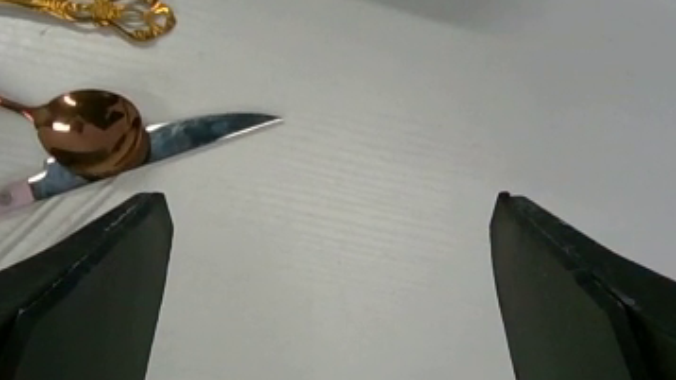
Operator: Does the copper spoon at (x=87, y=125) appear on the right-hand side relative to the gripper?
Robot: No
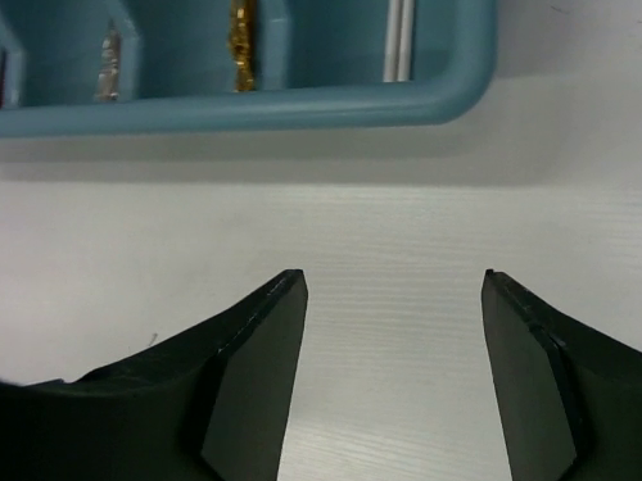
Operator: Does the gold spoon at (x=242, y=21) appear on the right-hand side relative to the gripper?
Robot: No
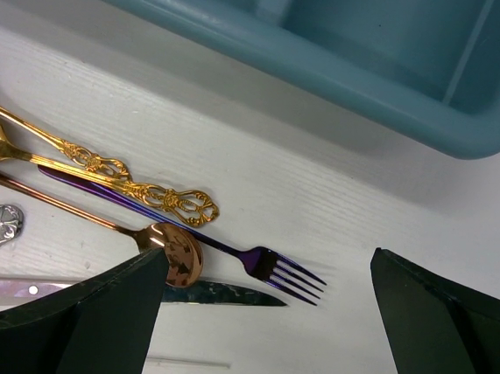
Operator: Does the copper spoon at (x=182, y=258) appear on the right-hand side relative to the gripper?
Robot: No
